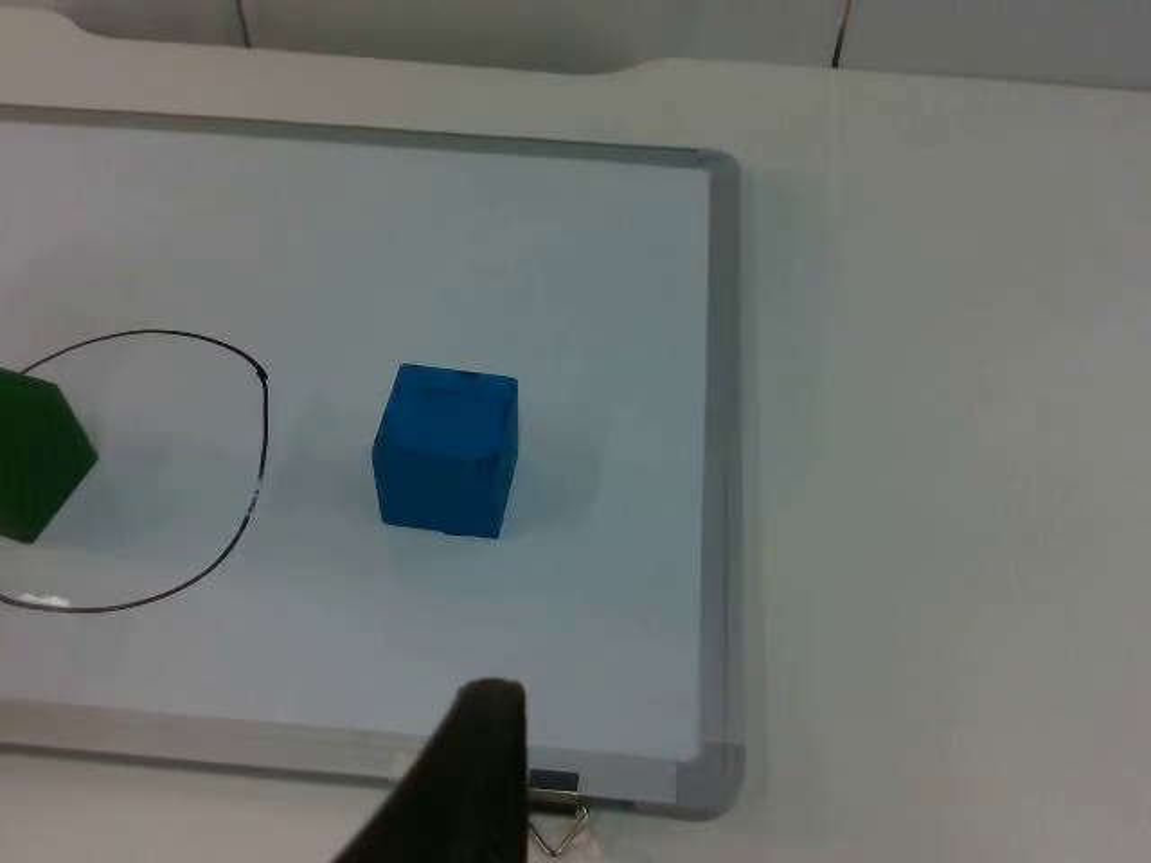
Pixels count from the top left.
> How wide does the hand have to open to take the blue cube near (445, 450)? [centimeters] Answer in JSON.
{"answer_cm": 5.8}
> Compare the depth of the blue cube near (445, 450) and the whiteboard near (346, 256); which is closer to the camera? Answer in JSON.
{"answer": "blue cube"}
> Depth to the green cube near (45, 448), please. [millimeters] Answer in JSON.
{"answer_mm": 442}
